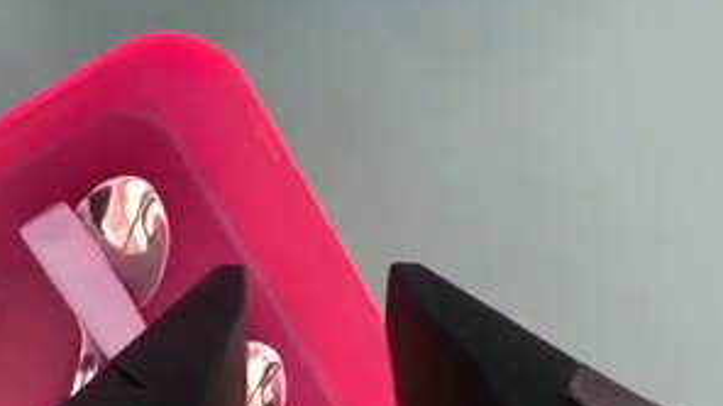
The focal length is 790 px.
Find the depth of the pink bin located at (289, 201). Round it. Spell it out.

Nineteen centimetres

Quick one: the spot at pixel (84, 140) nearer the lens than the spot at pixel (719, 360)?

Yes

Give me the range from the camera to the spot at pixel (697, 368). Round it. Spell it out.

Thirty-one centimetres

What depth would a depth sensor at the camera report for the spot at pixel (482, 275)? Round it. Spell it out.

Twenty-seven centimetres

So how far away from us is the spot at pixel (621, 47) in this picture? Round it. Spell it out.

Twenty-nine centimetres

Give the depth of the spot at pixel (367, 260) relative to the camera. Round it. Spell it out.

Twenty-six centimetres

